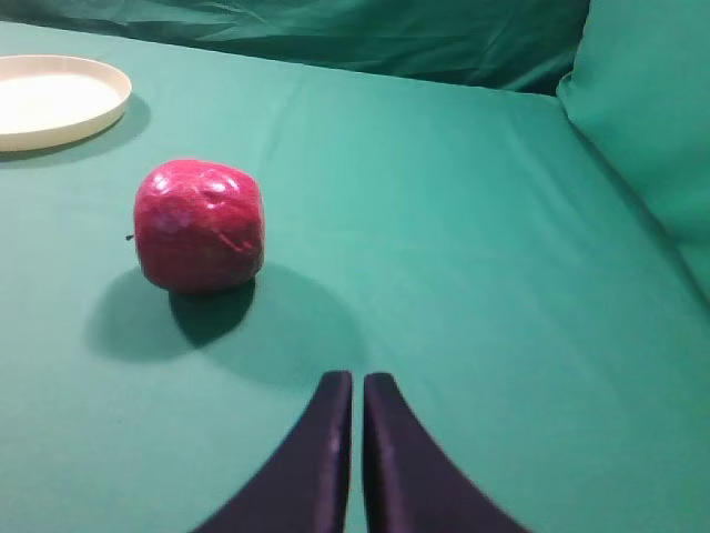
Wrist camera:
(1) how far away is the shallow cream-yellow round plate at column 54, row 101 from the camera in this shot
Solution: Roughly 0.53 m.
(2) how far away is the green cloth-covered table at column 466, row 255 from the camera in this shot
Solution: Roughly 0.40 m.
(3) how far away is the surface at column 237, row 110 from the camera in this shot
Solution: Roughly 0.56 m.
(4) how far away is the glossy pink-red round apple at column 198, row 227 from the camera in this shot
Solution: Roughly 0.29 m.
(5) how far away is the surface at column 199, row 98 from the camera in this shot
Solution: Roughly 0.57 m.
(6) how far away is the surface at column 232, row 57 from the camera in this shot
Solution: Roughly 0.68 m.
